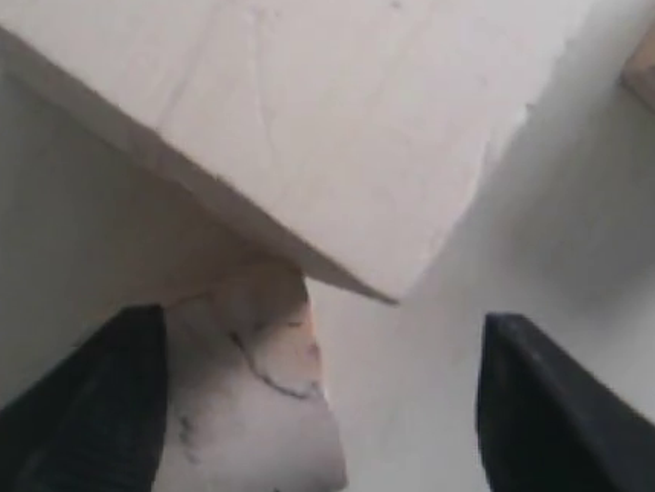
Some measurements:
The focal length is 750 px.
Q: closer to camera: point (x=487, y=349) or point (x=83, y=55)?
A: point (x=83, y=55)
Q: Work out how far point (x=359, y=482) is from point (x=629, y=129). I need it in millimeters.
A: 111 mm
Q: Next, the distance between point (x=487, y=349) and point (x=454, y=424). I need it in millimeters.
A: 72 mm
Q: Is point (x=629, y=129) more than 350 mm from where the picture was taken? (yes/no)
A: no
Q: Measure point (x=405, y=477) to point (x=83, y=55), straight line. I need it in millimeters.
A: 130 mm
Q: How far is point (x=454, y=424) from where the picture was taken? I need it in millimeters.
A: 183 mm
Q: Looking at this photo, what's the depth of point (x=405, y=477)? I need it in millimeters.
A: 180 mm
Q: Could you estimate how far point (x=359, y=482) is from the camera? I need it in millimeters.
A: 178 mm
